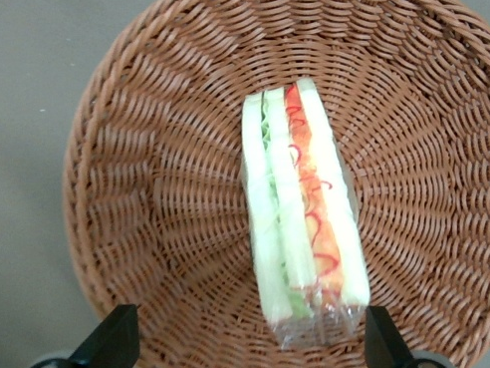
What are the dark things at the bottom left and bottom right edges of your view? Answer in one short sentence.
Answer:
They are the tips of your gripper's fingers.
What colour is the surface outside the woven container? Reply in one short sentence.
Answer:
The surface is grey.
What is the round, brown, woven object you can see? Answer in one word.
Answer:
Basket
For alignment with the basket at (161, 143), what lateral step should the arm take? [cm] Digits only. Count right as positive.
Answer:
-7.2
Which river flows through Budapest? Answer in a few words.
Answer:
The Danube
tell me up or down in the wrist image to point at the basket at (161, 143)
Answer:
up
